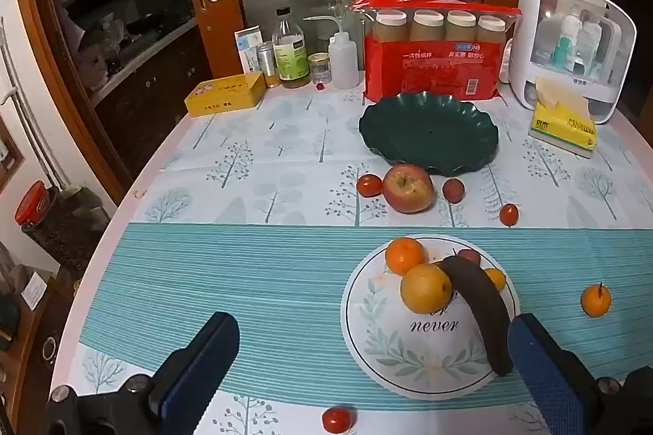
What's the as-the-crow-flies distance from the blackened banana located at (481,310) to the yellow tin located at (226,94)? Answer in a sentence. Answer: Going straight from the blackened banana to the yellow tin covers 66.6 cm.
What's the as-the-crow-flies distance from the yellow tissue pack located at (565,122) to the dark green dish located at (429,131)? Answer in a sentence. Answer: Going straight from the yellow tissue pack to the dark green dish covers 26.5 cm.
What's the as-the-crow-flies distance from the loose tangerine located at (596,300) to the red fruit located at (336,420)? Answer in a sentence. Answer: Going straight from the loose tangerine to the red fruit covers 31.6 cm.
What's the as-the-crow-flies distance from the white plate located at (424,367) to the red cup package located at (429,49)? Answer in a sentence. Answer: Going straight from the white plate to the red cup package covers 52.5 cm.
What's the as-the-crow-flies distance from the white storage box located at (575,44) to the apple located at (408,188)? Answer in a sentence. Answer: Going straight from the white storage box to the apple covers 55.4 cm.
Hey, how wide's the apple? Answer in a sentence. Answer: For the apple, the width is 6.7 cm.
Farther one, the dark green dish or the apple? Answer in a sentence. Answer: Of the dark green dish and the apple, the one with the larger depth is the dark green dish.
